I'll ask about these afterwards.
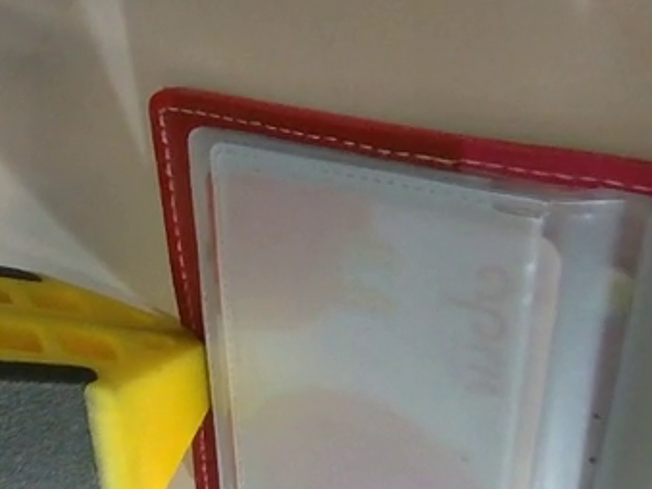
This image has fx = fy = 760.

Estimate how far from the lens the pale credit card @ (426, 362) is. Approx. 0.111 m.
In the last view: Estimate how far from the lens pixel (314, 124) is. Approx. 0.116 m.
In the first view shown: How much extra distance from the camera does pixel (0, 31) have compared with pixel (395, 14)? Approx. 0.053 m.
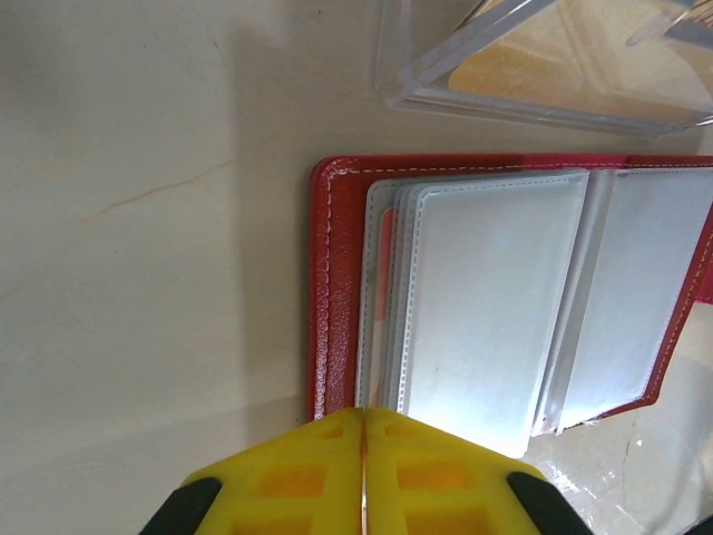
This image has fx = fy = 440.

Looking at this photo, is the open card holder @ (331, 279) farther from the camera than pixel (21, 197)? Yes.
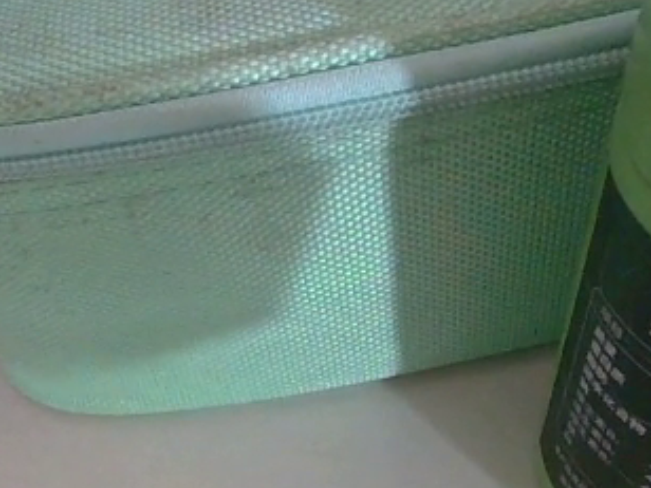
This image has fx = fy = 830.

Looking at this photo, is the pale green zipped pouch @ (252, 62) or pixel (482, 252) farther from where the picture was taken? Pixel (482, 252).
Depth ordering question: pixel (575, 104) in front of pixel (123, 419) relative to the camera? Yes.
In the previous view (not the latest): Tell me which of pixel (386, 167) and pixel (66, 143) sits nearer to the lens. Pixel (66, 143).
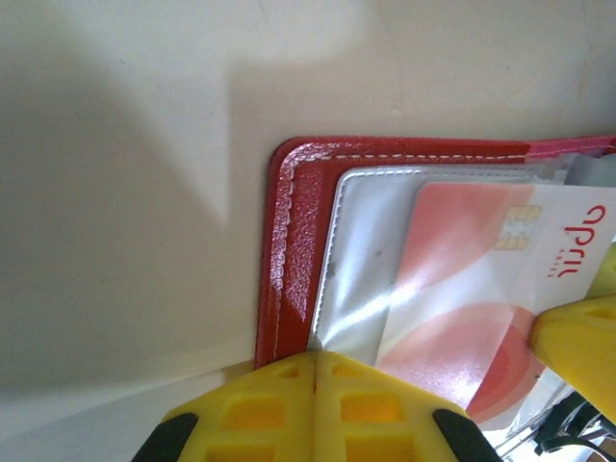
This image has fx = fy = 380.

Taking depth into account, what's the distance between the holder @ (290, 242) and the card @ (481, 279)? Approx. 0.061 m.
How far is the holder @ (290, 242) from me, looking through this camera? Approx. 0.070 m.
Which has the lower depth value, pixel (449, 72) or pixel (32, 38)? Pixel (32, 38).
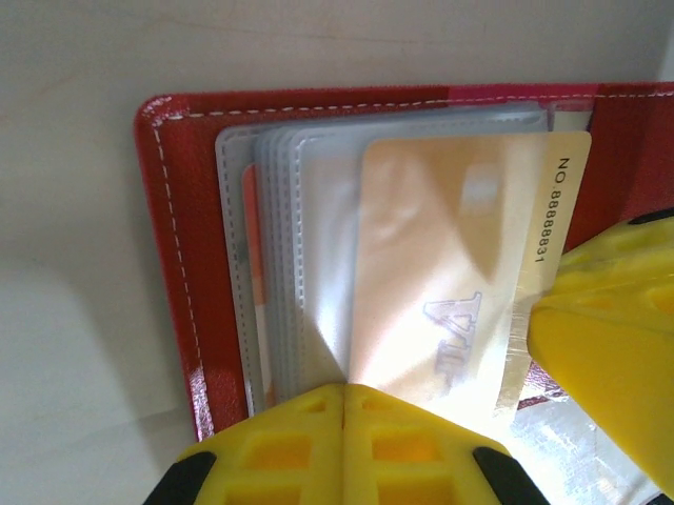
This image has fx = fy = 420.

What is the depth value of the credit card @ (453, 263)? Approx. 0.090 m.
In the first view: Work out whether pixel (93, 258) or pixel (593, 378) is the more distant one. Pixel (93, 258).
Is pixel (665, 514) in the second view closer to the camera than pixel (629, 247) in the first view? No.
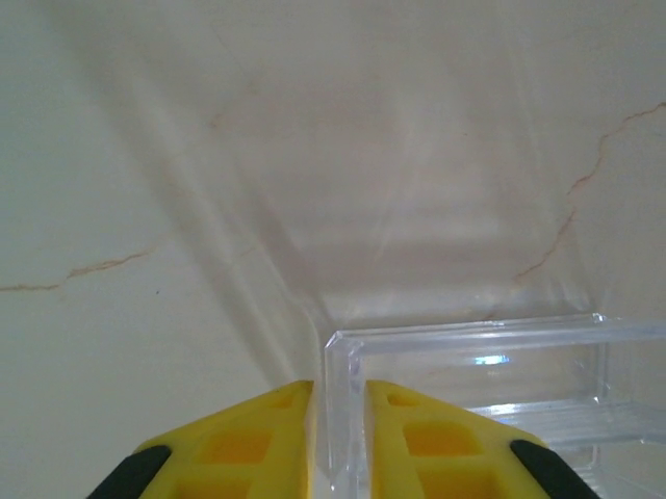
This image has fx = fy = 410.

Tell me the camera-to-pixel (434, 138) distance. Approx. 0.137 m.
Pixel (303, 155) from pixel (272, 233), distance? Approx. 0.028 m.
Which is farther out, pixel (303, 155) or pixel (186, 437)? Pixel (303, 155).
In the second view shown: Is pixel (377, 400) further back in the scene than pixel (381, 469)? Yes.
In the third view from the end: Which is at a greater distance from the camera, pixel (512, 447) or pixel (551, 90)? Pixel (512, 447).
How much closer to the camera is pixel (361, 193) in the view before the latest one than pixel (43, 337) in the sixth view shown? 0.062 m.
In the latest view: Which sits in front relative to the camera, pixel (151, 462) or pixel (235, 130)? Pixel (151, 462).
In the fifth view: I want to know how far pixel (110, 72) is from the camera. Approx. 0.061 m.
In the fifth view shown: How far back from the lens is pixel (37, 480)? Approx. 0.082 m.
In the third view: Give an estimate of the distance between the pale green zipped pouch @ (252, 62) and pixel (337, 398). Approx. 0.090 m.
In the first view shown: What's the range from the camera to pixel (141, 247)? Approx. 0.153 m.
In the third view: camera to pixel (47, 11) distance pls Approx. 0.132 m.
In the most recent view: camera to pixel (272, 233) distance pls Approx. 0.137 m.
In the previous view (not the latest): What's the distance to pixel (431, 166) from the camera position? Approx. 0.078 m.
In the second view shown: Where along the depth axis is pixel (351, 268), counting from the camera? Approx. 0.097 m.
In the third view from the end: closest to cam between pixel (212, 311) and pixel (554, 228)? Pixel (212, 311).
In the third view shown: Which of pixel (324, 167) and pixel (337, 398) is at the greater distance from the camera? Pixel (337, 398).
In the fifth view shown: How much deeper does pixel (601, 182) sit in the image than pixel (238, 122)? Approx. 0.045 m.
